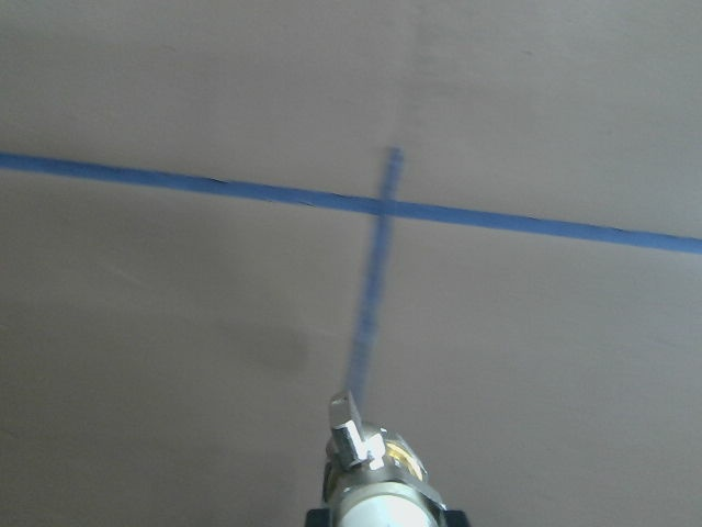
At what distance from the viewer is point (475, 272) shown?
315mm

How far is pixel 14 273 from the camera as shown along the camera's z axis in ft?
0.975

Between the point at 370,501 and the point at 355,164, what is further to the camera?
the point at 355,164

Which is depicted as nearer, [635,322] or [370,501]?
[370,501]

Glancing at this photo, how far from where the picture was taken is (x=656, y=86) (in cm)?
32.7

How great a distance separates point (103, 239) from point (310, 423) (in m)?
0.164

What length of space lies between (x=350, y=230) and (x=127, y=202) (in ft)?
0.437

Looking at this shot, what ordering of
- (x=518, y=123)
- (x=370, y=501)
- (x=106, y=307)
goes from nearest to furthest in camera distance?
1. (x=370, y=501)
2. (x=106, y=307)
3. (x=518, y=123)

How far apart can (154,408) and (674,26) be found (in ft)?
1.329

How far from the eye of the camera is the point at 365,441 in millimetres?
191

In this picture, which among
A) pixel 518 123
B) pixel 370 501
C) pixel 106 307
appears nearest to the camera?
pixel 370 501

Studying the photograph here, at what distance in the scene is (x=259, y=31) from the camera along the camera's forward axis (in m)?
0.312

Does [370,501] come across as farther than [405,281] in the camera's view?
No

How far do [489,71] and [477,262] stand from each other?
120mm

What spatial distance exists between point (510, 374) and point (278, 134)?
205mm

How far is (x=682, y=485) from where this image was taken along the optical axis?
0.319 metres

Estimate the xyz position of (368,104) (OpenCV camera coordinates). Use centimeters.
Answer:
(1.0, -10.0, 31.4)

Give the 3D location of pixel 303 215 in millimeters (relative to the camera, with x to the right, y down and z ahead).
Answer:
(-29, -31, 309)

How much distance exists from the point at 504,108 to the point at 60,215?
0.906 feet

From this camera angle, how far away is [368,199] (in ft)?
1.024

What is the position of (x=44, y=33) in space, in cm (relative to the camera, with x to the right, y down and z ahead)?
(-18.4, -14.0, 30.4)

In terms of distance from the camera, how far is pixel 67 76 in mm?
304

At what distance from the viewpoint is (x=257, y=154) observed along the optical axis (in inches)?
12.16
